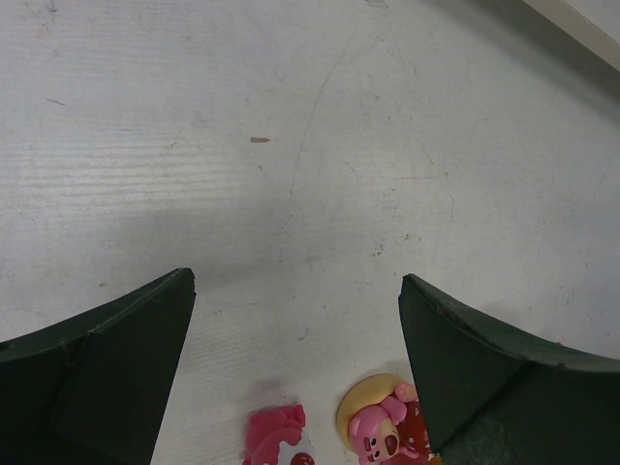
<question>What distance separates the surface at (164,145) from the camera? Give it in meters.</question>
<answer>roughly 0.216 meters</answer>
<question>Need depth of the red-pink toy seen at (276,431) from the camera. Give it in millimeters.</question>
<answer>roughly 218 millimeters</answer>
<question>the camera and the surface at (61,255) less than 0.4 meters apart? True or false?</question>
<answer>true</answer>
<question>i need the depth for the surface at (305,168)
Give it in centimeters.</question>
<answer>roughly 24.8 centimeters</answer>
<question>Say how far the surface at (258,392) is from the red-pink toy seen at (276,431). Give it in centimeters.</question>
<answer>roughly 3.3 centimeters</answer>
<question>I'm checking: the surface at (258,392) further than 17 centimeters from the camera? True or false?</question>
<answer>true</answer>
